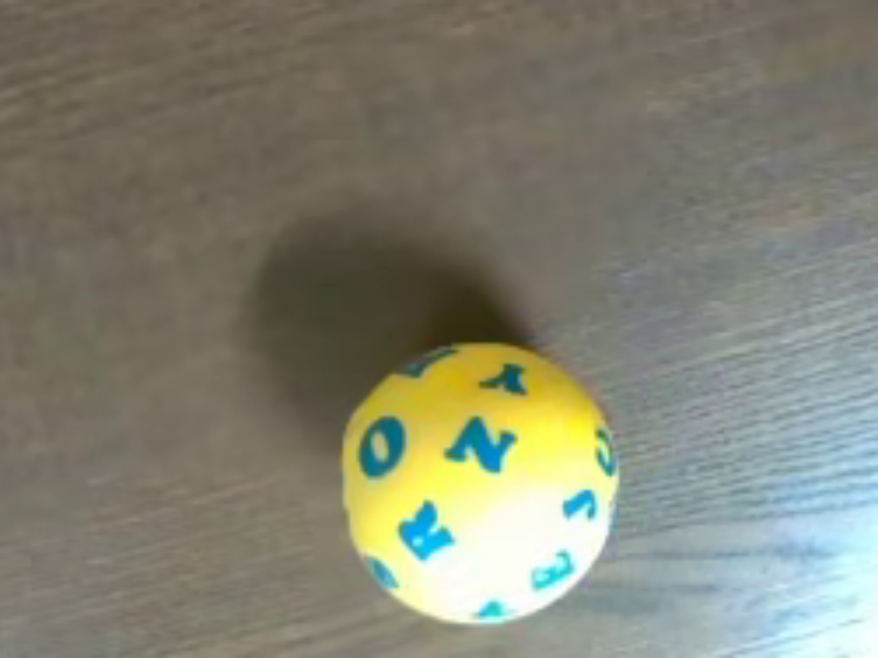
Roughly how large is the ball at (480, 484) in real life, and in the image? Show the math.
True span ≈ 6.2 cm
Opposite edges: (480, 344), (480, 624)
Span in the image = 624 - 344 = 280 px
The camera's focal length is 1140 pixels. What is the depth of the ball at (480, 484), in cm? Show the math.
Distance from the camera = focal length · true span / span in the image = 1140 · 6.2 / 280 = 25.2 cm
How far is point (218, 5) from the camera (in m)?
0.29
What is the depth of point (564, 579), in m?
0.26
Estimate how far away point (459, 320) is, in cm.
30.5
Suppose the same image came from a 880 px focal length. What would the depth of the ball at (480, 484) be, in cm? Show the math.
Distance from the camera = focal length · true span / span in the image = 880 · 6.2 / 280 = 19.5 cm
